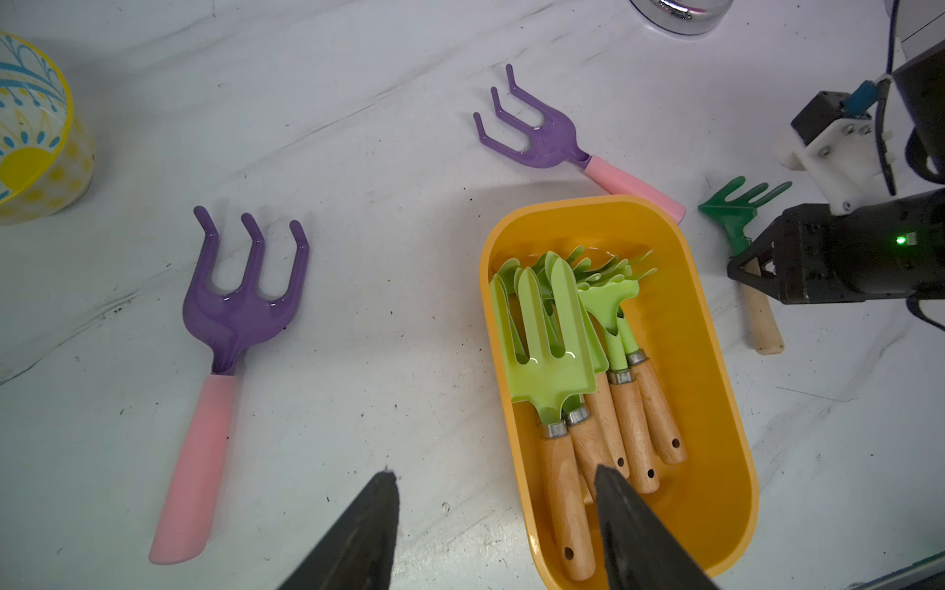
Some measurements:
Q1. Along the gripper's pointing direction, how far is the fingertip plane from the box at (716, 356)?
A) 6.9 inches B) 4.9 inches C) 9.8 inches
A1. B)

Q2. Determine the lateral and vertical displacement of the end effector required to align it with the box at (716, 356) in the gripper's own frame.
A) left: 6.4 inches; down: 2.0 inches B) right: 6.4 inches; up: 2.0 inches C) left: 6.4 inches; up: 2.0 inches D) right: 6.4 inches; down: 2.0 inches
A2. D)

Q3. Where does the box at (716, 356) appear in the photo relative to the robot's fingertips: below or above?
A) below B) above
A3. B)

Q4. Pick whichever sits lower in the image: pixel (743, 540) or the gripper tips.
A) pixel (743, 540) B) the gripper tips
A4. A)

